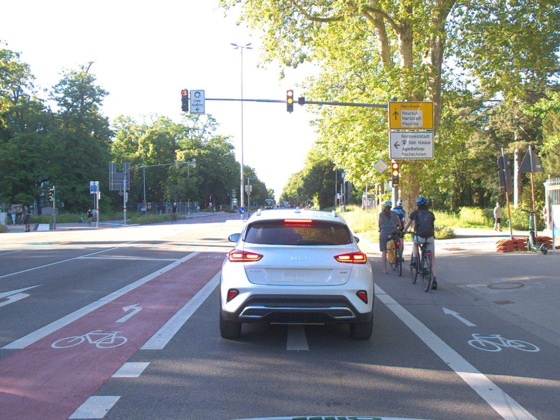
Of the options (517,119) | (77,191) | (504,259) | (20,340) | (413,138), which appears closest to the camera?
(20,340)

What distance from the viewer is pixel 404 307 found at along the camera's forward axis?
8843mm

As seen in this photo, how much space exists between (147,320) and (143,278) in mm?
4594

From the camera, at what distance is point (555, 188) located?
17.7 meters

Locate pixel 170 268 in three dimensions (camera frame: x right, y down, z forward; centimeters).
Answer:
(-272, 138, 1423)

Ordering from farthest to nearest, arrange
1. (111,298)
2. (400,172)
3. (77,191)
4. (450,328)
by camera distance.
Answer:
(77,191), (400,172), (111,298), (450,328)

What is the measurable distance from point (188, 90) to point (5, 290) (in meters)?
13.5

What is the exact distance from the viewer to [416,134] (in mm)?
22145

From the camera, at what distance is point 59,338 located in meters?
6.78

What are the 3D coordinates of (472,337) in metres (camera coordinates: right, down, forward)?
(2.36, 1.49, 6.83)

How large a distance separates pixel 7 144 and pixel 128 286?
2320 inches

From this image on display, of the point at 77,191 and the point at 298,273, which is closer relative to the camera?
the point at 298,273

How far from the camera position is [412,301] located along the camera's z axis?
30.9ft

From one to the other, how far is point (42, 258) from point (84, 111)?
4948 cm

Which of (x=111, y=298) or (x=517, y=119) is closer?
(x=111, y=298)

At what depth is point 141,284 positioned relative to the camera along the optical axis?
1131 cm

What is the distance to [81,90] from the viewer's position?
6225 centimetres

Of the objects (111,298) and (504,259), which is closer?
(111,298)

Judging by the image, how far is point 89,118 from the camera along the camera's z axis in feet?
209

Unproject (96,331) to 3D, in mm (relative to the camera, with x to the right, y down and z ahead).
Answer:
(-2239, 1421, 7034)

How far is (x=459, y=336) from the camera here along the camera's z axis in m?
6.93

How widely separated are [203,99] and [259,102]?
7.24 feet

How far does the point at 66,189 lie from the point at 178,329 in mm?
58719
